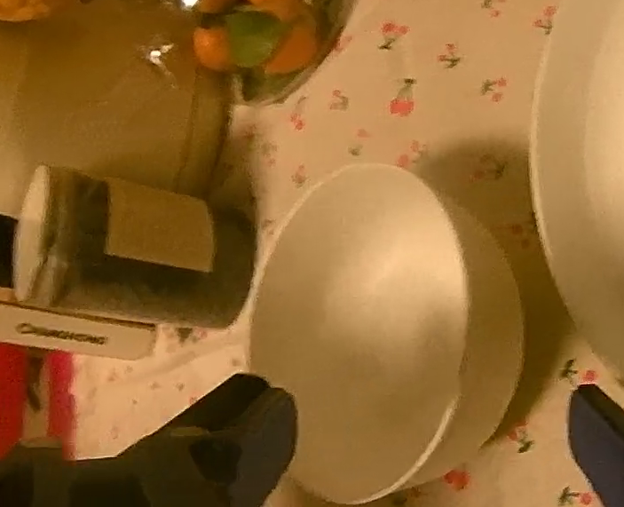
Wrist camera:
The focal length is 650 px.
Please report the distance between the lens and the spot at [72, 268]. 307 mm
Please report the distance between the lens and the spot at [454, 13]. 271 mm
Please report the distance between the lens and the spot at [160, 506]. 76 mm
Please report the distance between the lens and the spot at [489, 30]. 254 mm
